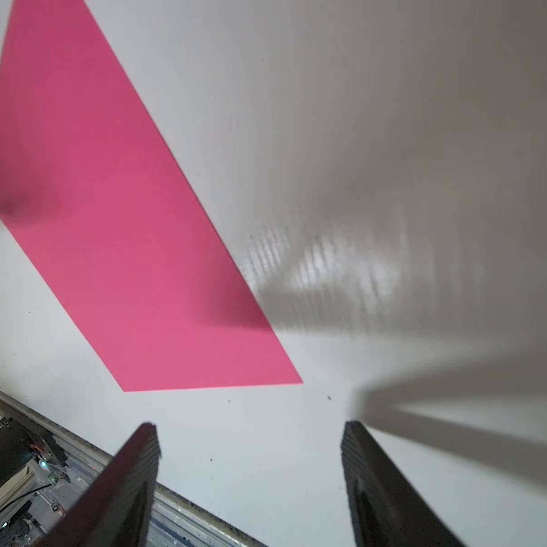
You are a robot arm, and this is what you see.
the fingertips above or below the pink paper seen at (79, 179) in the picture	Below
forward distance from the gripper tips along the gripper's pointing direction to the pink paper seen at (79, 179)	2.0 inches
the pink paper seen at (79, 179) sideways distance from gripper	Left: 2.4 inches
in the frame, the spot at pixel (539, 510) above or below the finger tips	Below
